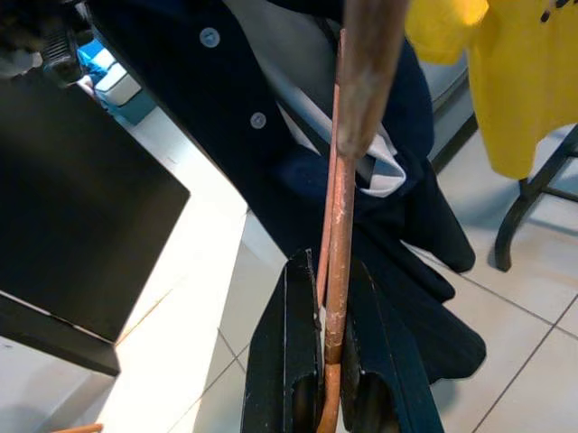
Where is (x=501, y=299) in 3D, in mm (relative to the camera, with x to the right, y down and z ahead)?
(449, 186, 777)

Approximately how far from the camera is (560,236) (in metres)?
0.79

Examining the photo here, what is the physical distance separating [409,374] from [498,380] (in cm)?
78.6

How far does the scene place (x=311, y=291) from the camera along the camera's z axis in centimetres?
8.1

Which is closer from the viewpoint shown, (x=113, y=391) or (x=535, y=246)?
(x=535, y=246)

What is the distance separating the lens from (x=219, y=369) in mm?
1035

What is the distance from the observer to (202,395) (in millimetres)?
1009

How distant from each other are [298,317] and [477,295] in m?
0.85

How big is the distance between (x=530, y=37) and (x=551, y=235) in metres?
0.51

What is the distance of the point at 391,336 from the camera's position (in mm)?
72

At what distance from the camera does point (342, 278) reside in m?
0.07

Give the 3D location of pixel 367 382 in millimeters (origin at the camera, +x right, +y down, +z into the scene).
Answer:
(14, 31, 66)

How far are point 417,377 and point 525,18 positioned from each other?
0.54 metres

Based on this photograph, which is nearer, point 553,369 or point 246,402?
point 246,402

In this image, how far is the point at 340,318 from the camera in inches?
2.90

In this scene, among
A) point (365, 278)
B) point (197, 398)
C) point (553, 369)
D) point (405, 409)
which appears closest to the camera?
point (405, 409)

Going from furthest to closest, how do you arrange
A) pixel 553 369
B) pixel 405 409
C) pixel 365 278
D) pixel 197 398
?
pixel 197 398 > pixel 553 369 > pixel 365 278 > pixel 405 409

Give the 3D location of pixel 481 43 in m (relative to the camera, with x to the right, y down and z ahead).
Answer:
(0.257, -0.223, 0.490)

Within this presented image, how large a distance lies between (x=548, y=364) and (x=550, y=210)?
34.9 cm

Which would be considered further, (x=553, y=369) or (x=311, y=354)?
(x=553, y=369)

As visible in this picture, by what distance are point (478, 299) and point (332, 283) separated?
0.85 m

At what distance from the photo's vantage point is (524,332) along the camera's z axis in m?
0.72

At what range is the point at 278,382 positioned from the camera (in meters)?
0.07
